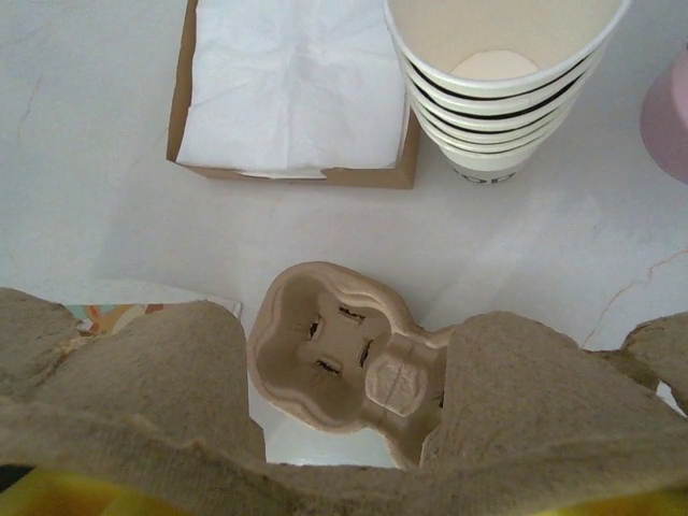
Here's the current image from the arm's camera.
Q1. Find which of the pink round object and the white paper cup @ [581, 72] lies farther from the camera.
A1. pink round object

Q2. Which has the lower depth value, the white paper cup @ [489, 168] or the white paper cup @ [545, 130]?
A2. white paper cup @ [545, 130]

